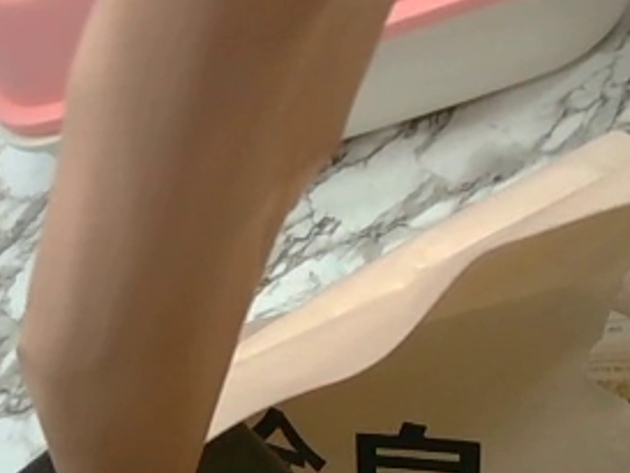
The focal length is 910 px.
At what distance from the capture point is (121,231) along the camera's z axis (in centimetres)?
6.2

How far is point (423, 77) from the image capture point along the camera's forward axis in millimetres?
416

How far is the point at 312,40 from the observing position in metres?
0.061

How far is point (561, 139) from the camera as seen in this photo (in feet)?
1.352

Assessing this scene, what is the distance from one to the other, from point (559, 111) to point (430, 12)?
9.2cm

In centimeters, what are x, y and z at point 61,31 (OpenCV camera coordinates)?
(-11.7, -9.5, 40.8)

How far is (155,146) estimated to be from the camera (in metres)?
0.059

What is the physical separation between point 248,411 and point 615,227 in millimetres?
86

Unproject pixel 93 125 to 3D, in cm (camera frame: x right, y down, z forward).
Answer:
(-1.5, -0.7, 6.0)

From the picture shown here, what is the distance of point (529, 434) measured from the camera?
0.149 meters

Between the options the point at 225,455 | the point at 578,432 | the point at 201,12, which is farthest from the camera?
the point at 578,432

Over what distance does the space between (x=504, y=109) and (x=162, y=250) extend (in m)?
0.390

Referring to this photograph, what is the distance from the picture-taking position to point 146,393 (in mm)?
70

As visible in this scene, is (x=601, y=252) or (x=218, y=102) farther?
(x=601, y=252)

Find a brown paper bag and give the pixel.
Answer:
(488, 354)

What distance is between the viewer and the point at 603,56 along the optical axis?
42.8 cm

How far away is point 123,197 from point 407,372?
0.290ft

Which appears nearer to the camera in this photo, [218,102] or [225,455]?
[218,102]
